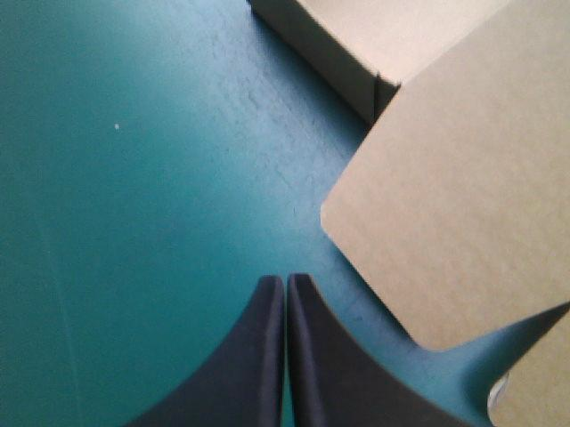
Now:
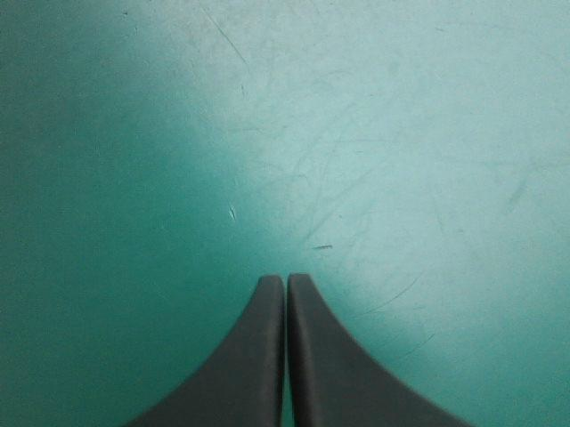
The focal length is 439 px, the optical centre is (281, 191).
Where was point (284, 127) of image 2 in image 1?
[322, 236]
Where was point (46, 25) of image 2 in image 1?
[155, 169]
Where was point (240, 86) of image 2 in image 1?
[290, 208]
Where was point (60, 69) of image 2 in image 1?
[167, 201]
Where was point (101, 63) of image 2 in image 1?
[195, 195]
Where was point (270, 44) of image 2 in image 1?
[308, 177]
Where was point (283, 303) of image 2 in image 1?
on the gripper
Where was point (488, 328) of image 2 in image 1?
[468, 373]
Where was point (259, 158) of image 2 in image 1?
[306, 258]
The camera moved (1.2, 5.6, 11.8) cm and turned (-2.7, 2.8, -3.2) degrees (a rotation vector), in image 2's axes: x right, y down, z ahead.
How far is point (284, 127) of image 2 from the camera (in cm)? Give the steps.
In image 1: (322, 236)
Lens distortion: small
Without the rotation = (322, 236) rotated by (2.7, -2.8, 3.2) degrees = (298, 217)
Disparity in y = 217 − 127 = 90 px
Pixels from centre = 217 − 191 = 26 px
Depth = (focal length × move down − pixels from centre × move ahead) / disparity = (439 × 5.6 − 26 × 11.8) / 90 = (2458.4 − 306.8) / 90 = 2151.6 / 90 = 23.9 cm
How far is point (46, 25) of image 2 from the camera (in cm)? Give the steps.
In image 1: (155, 169)
Lens distortion: small
Without the rotation = (155, 169) rotated by (2.7, -2.8, 3.2) degrees = (133, 140)
Disparity in y = 140 − 25 = 115 px
Pixels from centre = 140 − 191 = -51 px
Depth = (focal length × move down − pixels from centre × move ahead) / disparity = (439 × 5.6 − (-51) × 11.8) / 115 = (2458.4 − (-601.8)) / 115 = 3060.2 / 115 = 26.6 cm
